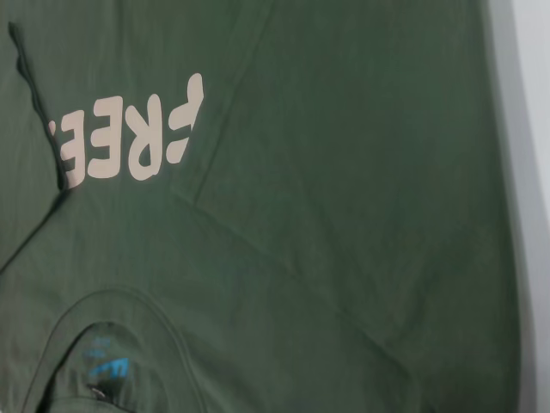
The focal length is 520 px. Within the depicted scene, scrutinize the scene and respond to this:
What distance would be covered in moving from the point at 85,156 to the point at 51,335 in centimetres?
12.4

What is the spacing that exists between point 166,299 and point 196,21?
158mm

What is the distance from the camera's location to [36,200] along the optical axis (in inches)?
15.37

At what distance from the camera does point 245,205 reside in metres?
0.262

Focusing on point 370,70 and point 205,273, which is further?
point 205,273

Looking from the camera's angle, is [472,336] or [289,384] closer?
[472,336]

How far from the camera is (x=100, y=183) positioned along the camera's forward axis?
1.123 feet

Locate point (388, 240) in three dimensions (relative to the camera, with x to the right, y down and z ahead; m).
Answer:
(0.044, 0.013, 0.211)

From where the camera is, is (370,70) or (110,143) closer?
(370,70)

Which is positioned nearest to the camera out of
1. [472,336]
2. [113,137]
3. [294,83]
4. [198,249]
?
[472,336]

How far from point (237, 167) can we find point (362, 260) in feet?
0.283

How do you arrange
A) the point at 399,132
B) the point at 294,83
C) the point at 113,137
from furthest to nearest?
the point at 113,137, the point at 294,83, the point at 399,132

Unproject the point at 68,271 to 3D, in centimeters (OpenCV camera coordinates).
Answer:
(-14.3, 4.3, 35.5)

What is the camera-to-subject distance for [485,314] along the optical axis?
186 mm

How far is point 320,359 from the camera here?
0.226 metres

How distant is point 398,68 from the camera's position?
21.6cm

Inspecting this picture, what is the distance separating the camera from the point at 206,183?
28.1 centimetres

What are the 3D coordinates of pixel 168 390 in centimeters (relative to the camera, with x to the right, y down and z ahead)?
(-6.0, 9.7, 28.1)

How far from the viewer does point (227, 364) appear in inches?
10.17

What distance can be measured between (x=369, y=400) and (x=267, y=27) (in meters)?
0.181

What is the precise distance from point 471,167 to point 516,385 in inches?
3.03

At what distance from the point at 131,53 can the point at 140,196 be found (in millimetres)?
94

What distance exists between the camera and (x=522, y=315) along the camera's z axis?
0.587ft
